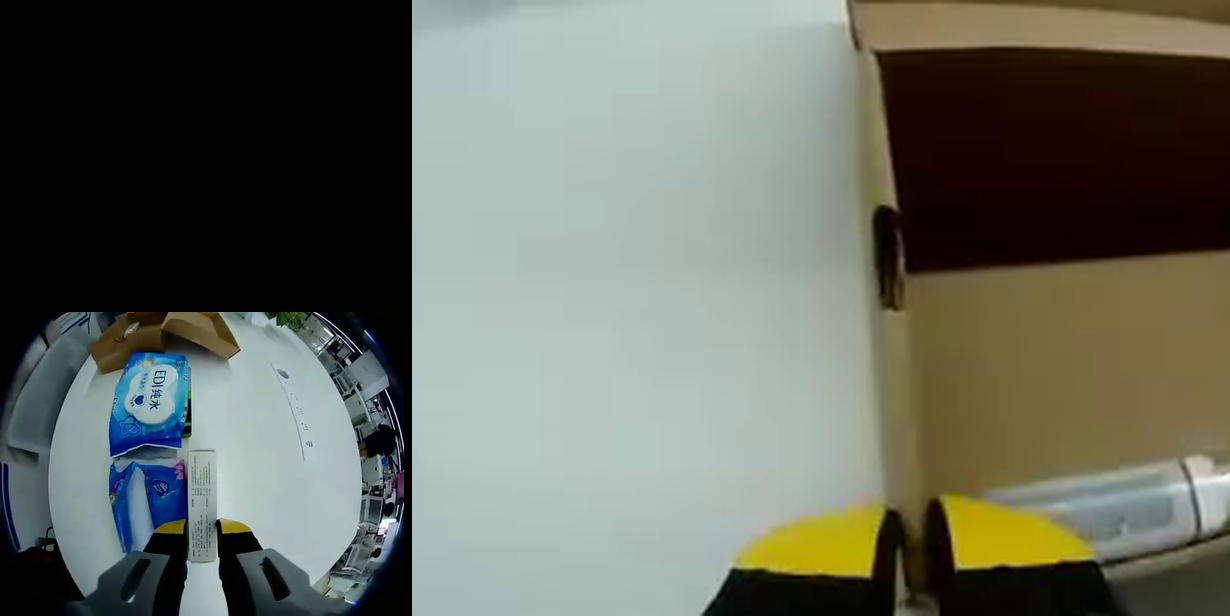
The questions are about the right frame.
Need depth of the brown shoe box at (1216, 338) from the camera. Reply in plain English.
The depth is 8.4 inches.
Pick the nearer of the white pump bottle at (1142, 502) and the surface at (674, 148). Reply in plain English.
Looks like the white pump bottle at (1142, 502).
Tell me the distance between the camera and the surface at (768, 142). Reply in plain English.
It's roughly 11.1 inches from the lens.
